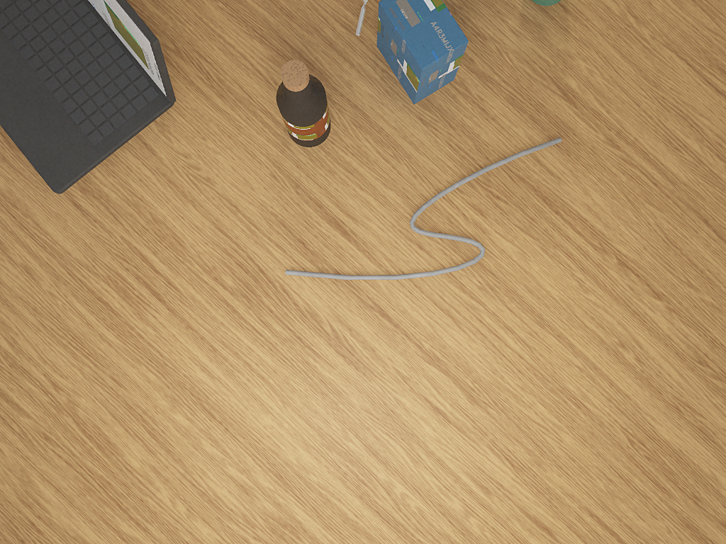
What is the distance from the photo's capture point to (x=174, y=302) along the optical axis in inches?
42.21

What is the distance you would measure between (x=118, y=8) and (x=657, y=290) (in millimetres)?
775

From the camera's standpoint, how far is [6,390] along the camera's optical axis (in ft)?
3.494

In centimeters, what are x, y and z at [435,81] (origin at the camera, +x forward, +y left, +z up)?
(103.5, -9.5, 24.9)

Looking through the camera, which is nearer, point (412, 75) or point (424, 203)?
point (412, 75)

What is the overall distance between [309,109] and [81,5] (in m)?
0.398

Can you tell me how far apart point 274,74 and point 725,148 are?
62.6 centimetres

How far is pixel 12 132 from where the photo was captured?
107.4cm

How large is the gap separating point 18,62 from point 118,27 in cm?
17.0

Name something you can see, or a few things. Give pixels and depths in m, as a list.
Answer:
- box (420, 44): 0.937 m
- laptop (77, 82): 1.078 m

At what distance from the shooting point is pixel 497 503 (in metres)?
1.056

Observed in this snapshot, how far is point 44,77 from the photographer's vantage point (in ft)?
3.536

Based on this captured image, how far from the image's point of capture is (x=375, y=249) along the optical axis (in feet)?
3.532

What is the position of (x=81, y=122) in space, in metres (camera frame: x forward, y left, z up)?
(1.075, 0.382, 0.202)

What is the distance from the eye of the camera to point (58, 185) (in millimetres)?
1070

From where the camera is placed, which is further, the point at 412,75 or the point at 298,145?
the point at 298,145

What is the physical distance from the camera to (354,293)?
1.073 metres
